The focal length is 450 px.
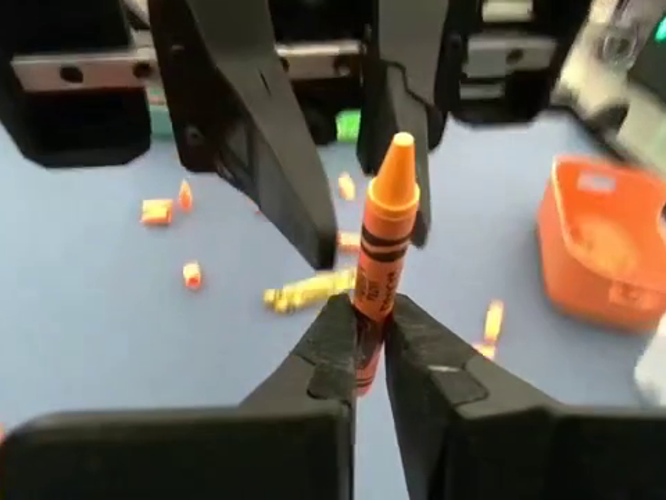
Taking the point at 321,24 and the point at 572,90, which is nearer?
the point at 321,24

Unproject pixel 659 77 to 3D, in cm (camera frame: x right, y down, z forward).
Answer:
(203.0, -107.4, 280.7)

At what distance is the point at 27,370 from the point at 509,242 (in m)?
0.388

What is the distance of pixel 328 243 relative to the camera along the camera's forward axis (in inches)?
3.59

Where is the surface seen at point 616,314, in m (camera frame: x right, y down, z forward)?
(0.210, 0.048, 0.336)

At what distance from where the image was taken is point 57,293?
322 mm

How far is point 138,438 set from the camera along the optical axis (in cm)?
3.4

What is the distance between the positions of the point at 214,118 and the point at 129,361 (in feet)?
0.703

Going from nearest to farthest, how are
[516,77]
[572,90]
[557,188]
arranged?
[516,77] < [557,188] < [572,90]

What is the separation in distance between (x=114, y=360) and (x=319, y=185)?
0.818 ft

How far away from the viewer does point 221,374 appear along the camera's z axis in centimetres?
28.9

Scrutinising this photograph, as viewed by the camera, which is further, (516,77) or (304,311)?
(304,311)

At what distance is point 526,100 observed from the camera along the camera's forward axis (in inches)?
6.83

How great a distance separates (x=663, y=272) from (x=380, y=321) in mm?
376

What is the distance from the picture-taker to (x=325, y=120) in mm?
163

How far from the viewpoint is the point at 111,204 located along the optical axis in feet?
1.310

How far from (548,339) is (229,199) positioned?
293 mm

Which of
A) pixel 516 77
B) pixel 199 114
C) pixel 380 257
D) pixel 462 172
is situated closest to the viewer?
pixel 380 257

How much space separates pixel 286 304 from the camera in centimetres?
33.0

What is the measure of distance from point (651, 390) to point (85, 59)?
366 mm

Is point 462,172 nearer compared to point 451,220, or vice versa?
point 451,220

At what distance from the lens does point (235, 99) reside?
0.358 ft

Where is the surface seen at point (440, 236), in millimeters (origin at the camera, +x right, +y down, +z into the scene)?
(97, -12, 412)
